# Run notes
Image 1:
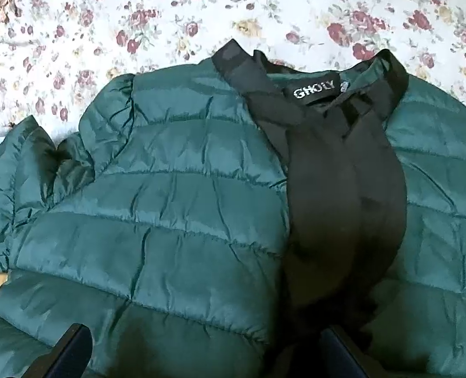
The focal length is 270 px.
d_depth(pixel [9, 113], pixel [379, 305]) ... 254 millimeters
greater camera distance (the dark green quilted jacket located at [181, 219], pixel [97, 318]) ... the dark green quilted jacket located at [181, 219]
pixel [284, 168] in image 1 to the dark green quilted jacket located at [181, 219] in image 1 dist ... 78 millimeters
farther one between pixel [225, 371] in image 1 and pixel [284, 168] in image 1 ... pixel [284, 168] in image 1
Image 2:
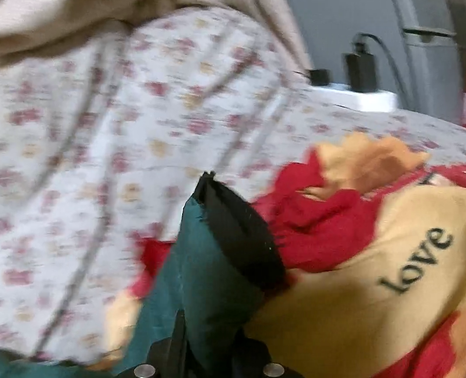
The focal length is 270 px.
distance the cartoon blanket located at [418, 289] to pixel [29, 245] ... 422 millimeters
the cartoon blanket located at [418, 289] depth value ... 127 millimeters
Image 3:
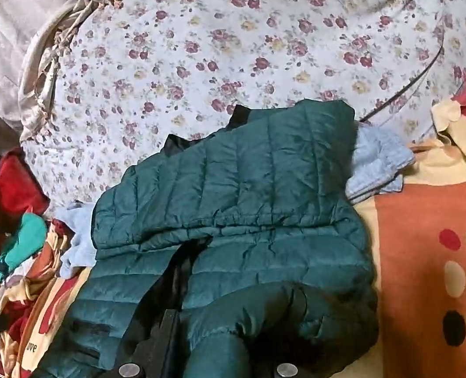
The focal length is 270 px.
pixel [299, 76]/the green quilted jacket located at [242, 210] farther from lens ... pixel [299, 76]
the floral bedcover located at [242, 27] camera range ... 443 millimeters
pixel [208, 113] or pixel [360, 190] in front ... pixel [360, 190]
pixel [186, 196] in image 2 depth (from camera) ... 340 millimeters
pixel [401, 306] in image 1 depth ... 113 millimeters
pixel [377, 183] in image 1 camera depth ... 157 millimeters
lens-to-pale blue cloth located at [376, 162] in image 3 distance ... 313 millimeters
